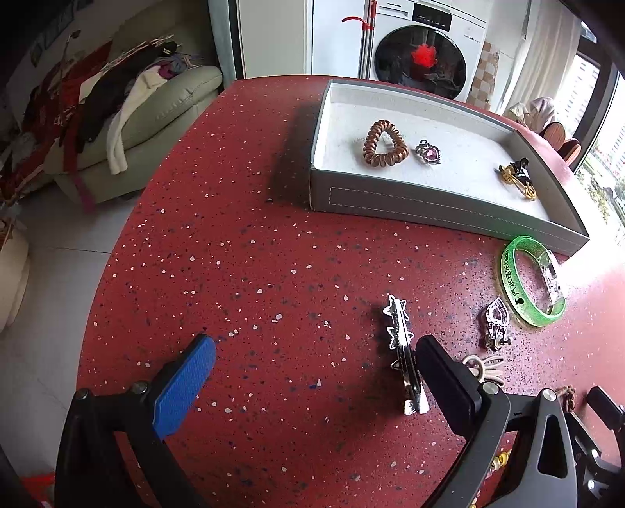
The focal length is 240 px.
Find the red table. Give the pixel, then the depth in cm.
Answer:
(242,249), 14.7 cm

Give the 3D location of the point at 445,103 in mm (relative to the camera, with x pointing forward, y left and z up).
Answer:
(230, -172, 217)

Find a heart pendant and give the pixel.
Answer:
(429, 153)

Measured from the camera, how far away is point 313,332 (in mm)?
121

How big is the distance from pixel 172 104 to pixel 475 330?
0.901 m

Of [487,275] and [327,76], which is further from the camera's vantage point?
[327,76]

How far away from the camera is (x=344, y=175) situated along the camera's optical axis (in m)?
0.129

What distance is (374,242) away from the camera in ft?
0.489

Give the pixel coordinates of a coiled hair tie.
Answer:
(384, 143)

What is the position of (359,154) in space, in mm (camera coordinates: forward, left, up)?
(191, -39, 98)

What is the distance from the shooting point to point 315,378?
10.9 cm

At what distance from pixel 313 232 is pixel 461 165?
175 millimetres

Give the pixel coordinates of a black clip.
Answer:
[517, 176]

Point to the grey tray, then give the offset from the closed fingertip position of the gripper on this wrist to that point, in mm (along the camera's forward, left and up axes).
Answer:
(441, 205), offset (5, -81, 74)

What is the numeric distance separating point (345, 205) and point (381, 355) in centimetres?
9.4

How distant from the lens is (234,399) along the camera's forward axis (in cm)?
10.3

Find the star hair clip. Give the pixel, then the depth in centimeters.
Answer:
[402,352], 11.0 centimeters

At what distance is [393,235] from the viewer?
0.152 m

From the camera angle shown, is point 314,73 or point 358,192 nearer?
point 358,192

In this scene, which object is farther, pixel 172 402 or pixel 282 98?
pixel 282 98

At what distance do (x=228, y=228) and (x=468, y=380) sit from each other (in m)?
0.160

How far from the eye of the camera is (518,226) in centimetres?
13.5

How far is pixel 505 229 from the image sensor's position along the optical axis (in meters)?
0.142
